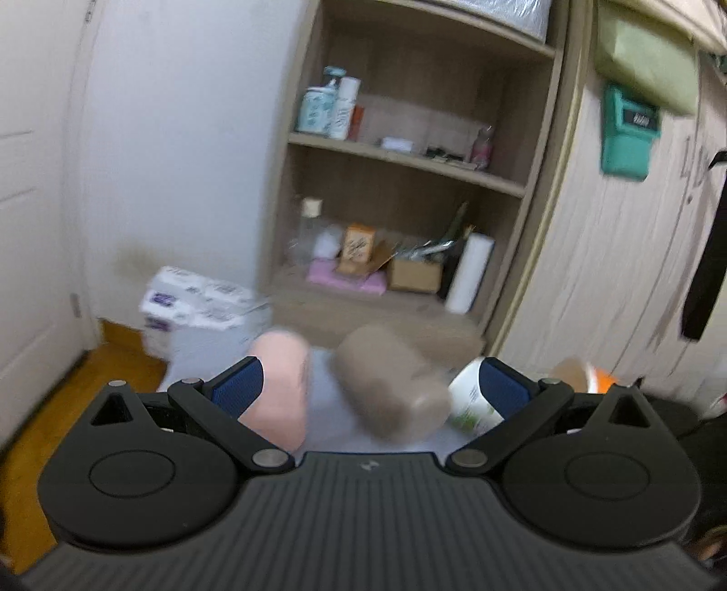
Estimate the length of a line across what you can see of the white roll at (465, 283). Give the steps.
Actual size ≈ 19.0 cm
Opposite edges: (455, 313), (483, 234)
Apparent size = sqrt((483 - 455)^2 + (313 - 234)^2) = 84 px
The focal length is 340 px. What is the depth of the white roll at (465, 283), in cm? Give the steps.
Distance from the camera = focal length * actual size / apparent size = 340 * 19.0 / 84 = 76.9 cm
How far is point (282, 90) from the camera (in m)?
0.81
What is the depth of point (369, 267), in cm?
79.8
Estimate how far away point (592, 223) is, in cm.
54.6
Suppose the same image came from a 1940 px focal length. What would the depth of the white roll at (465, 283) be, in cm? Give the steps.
Distance from the camera = focal length * actual size / apparent size = 1940 * 19.0 / 84 = 438.8 cm
